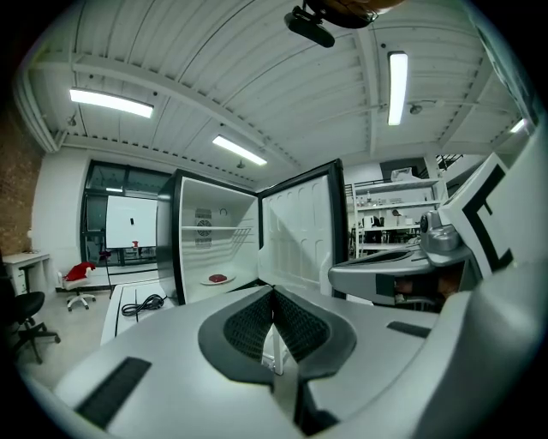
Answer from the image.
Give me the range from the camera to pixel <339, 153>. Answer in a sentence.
It's about 3.04 m away.
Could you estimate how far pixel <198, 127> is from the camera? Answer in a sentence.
It's 2.00 m away.
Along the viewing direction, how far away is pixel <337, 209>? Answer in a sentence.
I'd estimate 0.33 m.
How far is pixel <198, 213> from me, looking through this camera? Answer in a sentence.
It's 0.59 m away.
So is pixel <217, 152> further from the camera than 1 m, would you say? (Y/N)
Y.
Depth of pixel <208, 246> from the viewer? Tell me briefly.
Close to 0.61 m.
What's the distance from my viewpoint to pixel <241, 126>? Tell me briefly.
Roughly 1.92 m from the viewpoint.
